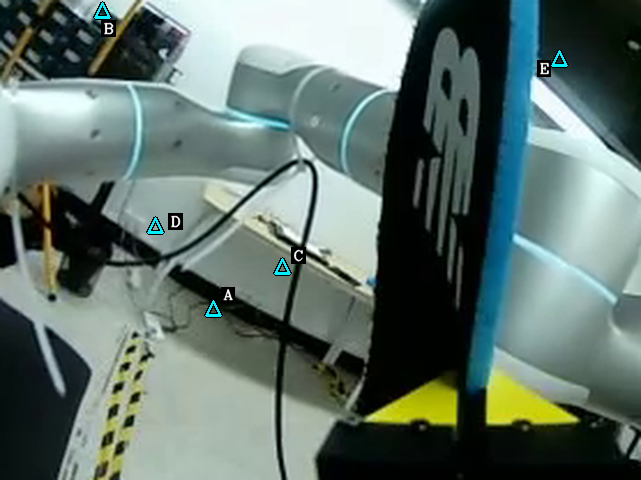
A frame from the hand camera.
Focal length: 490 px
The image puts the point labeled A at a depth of 3.34 m.
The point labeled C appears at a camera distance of 3.29 m.
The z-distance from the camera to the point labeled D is 3.10 m.
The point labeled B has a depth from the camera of 2.49 m.
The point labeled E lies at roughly 2.86 m from the camera.
